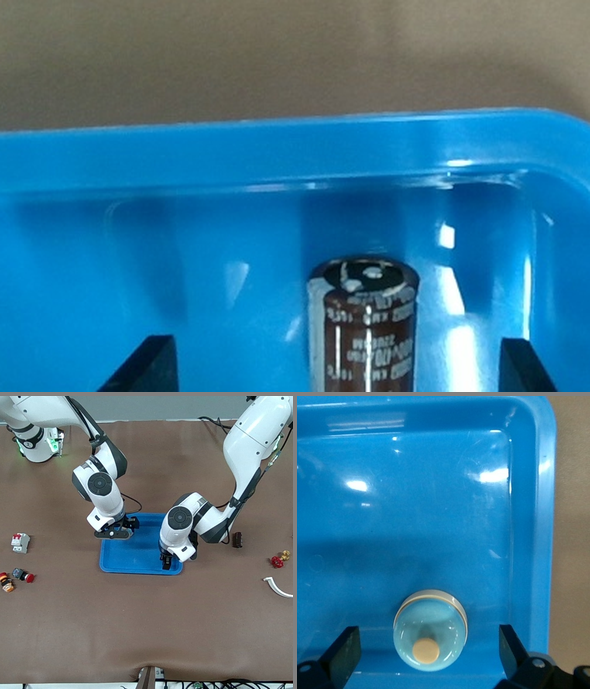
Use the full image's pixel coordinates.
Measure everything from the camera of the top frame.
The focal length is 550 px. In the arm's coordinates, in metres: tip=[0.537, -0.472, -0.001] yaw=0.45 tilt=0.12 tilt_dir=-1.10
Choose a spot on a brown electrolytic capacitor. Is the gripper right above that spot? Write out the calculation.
Brown electrolytic capacitor: pixel (369, 353)
Spot straight below the gripper: (338, 367)
Error right in the picture ≈ 0.010 m
Error up in the picture ≈ 0.020 m
Picture right, in the arm's axes = (cos(yaw), sin(yaw)) = (cos(0.45), sin(0.45)) = (0.900, 0.435)
Picture up, in the arm's axes = (-sin(yaw), cos(yaw)) = (-0.435, 0.900)
Move = error right × picture right + error up × picture up = 0.010 × (0.900, 0.435) + 0.020 × (-0.435, 0.900) = (0.000, 0.022) m
Goal = tip + move = (0.537, -0.472) + (0.000, 0.022) = (0.537, -0.450) m
Distance to move = √(0.000² + 0.022²) = 0.022 m
Lined up (within 0.02 m)? 0.022 ≥ 0.02, so no
